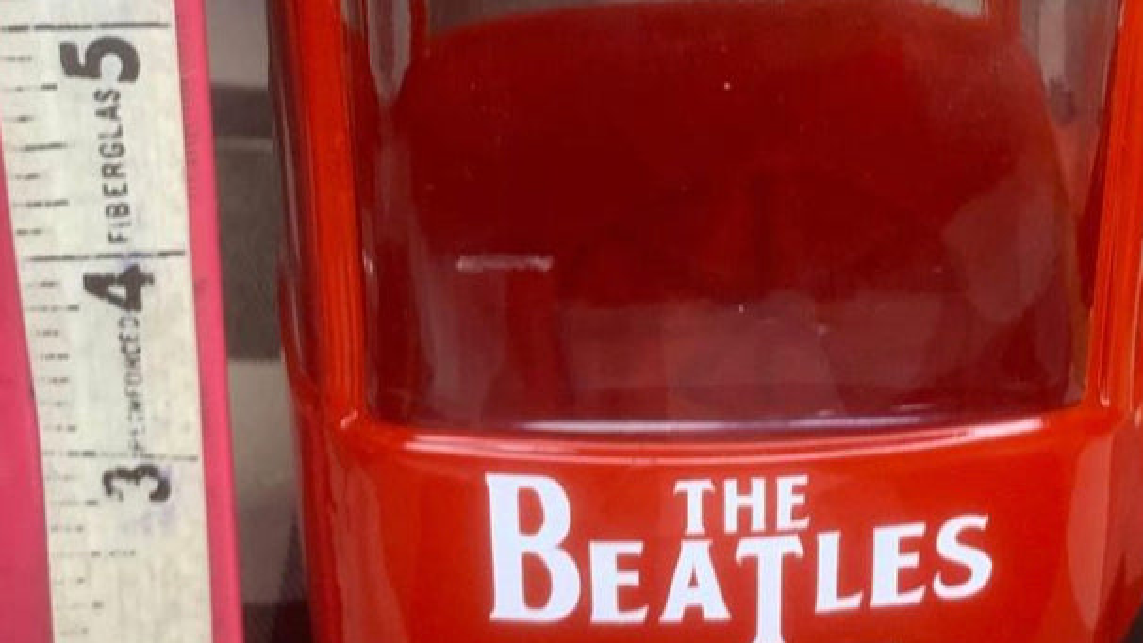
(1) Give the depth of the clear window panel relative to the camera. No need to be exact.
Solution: 15 inches
